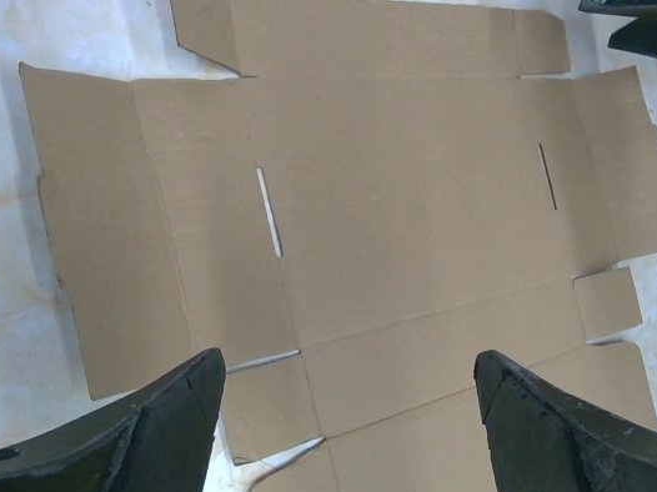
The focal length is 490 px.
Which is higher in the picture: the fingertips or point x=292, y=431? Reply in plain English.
In the picture, the fingertips appear higher than point x=292, y=431.

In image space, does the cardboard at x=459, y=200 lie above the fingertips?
Yes.

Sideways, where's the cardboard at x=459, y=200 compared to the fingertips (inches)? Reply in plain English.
The horizontal offset in the image from the tool tip to the cardboard at x=459, y=200 is 3.2 in right.

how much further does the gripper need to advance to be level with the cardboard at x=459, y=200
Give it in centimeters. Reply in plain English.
Moving straight along its axis, the tool tip reaches the level of the cardboard at x=459, y=200 after 22.6 cm.

